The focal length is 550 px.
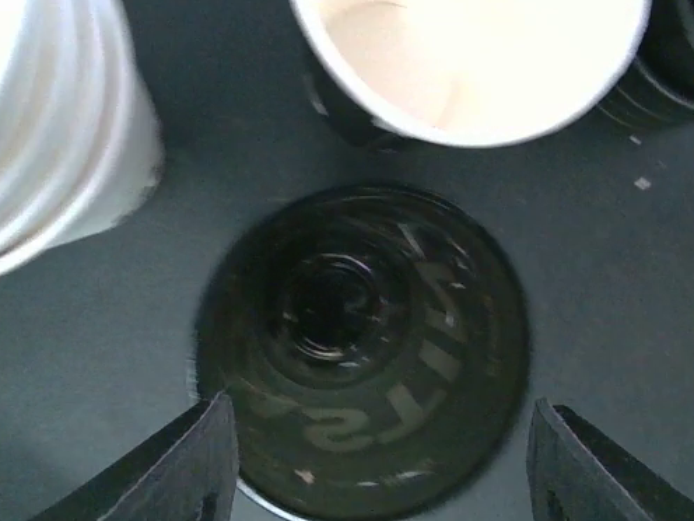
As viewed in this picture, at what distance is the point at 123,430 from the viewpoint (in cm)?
22.0

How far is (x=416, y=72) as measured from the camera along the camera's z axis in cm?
21.9

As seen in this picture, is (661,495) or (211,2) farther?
(211,2)

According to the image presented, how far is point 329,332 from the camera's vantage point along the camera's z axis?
0.21m

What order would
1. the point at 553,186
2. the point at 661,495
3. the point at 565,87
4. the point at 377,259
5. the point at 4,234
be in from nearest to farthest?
the point at 661,495, the point at 4,234, the point at 565,87, the point at 377,259, the point at 553,186

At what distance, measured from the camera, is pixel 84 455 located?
0.718 ft

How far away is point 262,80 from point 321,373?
0.12 meters

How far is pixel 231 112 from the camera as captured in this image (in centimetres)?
22.0

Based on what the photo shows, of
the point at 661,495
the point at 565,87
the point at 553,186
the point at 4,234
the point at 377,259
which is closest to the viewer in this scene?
the point at 661,495

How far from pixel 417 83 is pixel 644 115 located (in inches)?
3.78

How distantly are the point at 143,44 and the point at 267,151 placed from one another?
62mm

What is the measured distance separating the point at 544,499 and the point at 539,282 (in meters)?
0.17

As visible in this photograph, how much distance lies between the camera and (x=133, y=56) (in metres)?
0.21

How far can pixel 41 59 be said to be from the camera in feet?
0.27

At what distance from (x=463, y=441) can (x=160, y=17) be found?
19.0cm

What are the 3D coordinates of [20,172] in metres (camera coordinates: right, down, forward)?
(-0.049, -0.013, 0.085)

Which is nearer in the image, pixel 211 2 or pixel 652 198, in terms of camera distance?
pixel 211 2

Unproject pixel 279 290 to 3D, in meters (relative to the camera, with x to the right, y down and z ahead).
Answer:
(-0.025, 0.011, 0.206)

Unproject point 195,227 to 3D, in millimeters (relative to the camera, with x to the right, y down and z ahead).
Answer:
(-60, -13, 220)

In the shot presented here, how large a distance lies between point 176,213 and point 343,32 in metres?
0.10

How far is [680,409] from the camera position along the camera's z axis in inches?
10.07

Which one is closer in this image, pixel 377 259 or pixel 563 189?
pixel 377 259

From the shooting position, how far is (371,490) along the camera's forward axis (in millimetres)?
149
